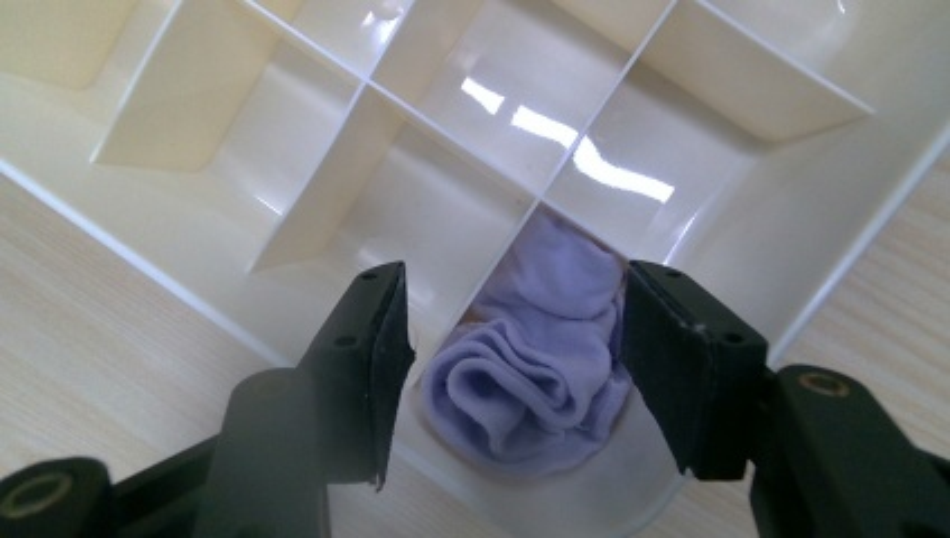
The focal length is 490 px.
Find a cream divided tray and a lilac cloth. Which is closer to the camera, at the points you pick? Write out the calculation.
Cream divided tray: at (281, 142), depth ≈ 18.7 cm
Lilac cloth: at (525, 382), depth ≈ 12.9 cm
Compare the depths: 12.9 < 18.7
Closer to the camera: lilac cloth
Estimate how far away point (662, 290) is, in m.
0.09
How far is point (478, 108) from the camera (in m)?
0.18
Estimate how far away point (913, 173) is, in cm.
9.5
